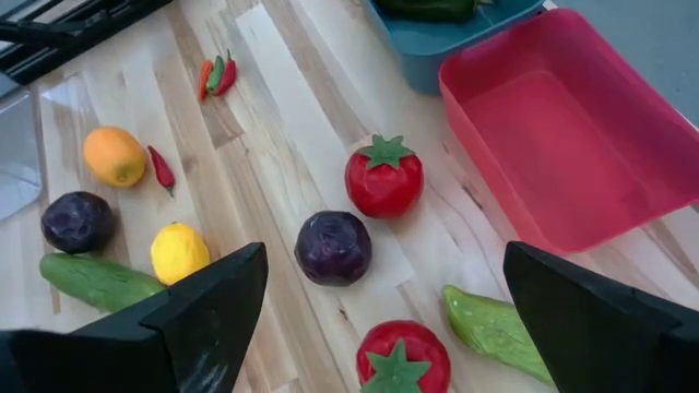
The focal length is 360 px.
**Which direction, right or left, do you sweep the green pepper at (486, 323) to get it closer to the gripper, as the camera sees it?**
left

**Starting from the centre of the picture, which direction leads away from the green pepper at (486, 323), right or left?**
left

